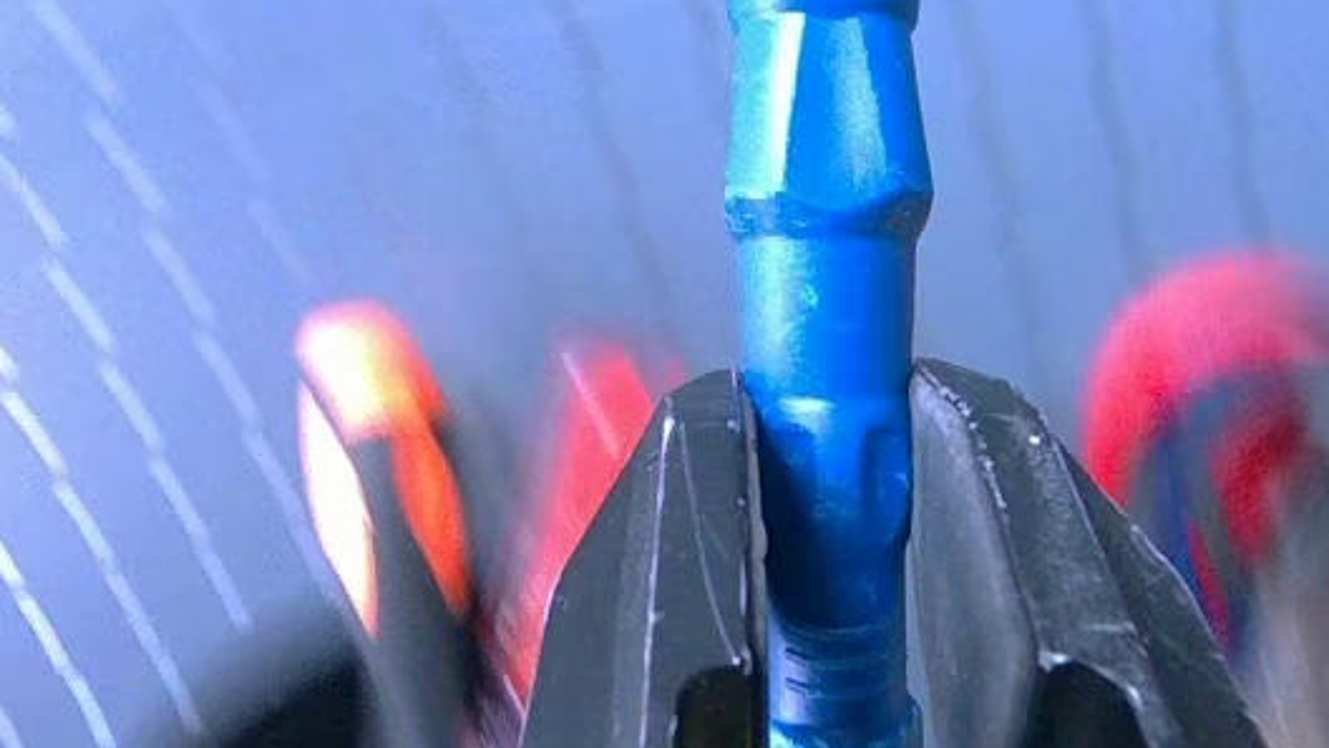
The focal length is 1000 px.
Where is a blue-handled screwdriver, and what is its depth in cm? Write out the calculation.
Location: (821, 238)
Edges: (743, 352), (909, 352)
Size in pixels = 909 - 743 = 166 px
Physical size ≈ 1.6 cm
Depth = focal length * physical size / size in pixels = 1000 * 1.6 / 166 = 9.6 cm
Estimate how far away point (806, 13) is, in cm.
9.4
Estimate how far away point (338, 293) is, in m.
0.241
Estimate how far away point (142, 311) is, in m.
0.239
